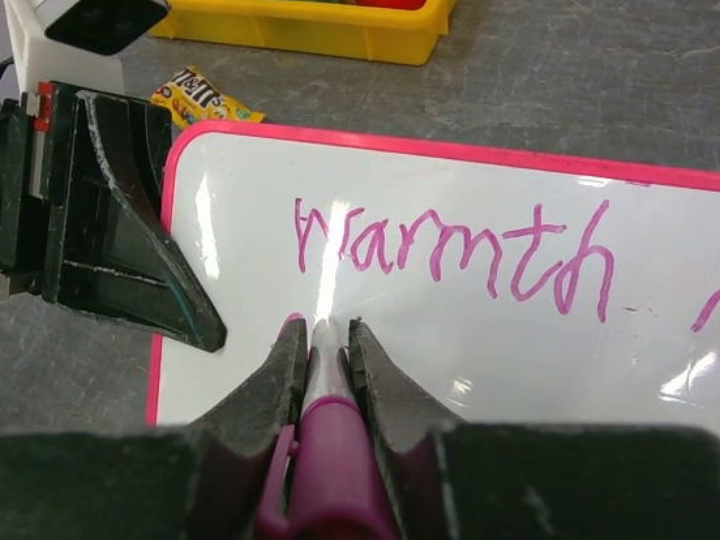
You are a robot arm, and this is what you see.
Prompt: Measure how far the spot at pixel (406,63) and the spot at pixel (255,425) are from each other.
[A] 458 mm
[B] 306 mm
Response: [A]

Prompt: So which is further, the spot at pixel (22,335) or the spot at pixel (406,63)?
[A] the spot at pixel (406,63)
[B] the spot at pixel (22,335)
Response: [A]

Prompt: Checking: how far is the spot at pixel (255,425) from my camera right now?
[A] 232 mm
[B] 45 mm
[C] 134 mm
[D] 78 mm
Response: [D]

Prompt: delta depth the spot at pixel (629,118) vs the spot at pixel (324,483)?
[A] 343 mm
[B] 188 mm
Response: [A]

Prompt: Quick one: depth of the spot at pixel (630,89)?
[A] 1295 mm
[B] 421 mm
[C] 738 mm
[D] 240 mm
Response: [B]

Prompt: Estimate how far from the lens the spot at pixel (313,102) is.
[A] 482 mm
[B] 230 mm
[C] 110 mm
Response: [A]

